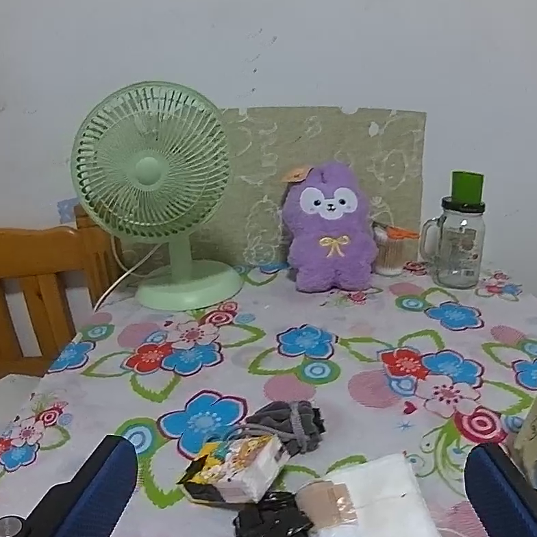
Would the tissue pack at pixel (237, 470) need a longer hook than the purple plush toy at pixel (329, 230) to pull it in to the camera?
Answer: no
Would the green fan at pixel (151, 185) get closer to the centre if the camera's view shifted left?
Answer: yes
Suppose the picture is reflected across a vertical line. Would the purple plush toy at pixel (329, 230) then sit to the left or right of the tissue pack at pixel (237, 470)?
Answer: left
Counting pixel rows from the top of the image, which of the tissue pack at pixel (237, 470) or the green fan at pixel (151, 185) has the lower row index?
Answer: the green fan
If this photo were printed across a two-page spread, which page would the green fan at pixel (151, 185) be on, left or right?
Answer: left
With the camera turned upside down around its lens axis, which side of the purple plush toy at pixel (329, 230) would the tissue pack at pixel (237, 470) be on, right or left?
Answer: right
